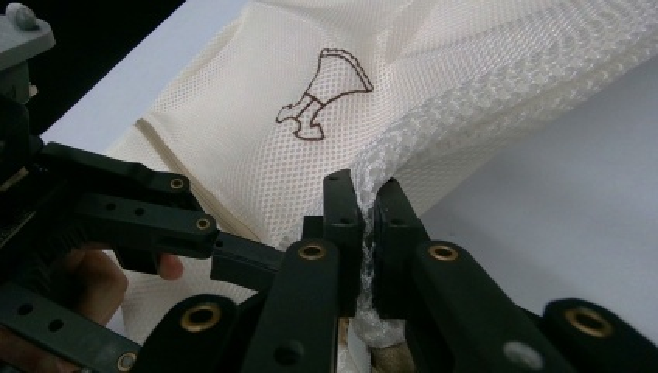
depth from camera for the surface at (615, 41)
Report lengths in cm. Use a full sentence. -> The surface at (615, 41) appears at a camera distance of 13.0 cm.
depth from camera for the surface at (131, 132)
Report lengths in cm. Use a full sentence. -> The surface at (131, 132) appears at a camera distance of 34.2 cm.
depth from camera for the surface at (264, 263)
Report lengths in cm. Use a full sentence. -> The surface at (264, 263) appears at a camera distance of 14.4 cm.
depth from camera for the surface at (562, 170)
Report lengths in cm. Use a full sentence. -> The surface at (562, 170) appears at a camera distance of 18.2 cm.
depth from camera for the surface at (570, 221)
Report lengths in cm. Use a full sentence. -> The surface at (570, 221) appears at a camera distance of 16.9 cm.
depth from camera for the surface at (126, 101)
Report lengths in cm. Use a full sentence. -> The surface at (126, 101) appears at a camera distance of 38.0 cm.
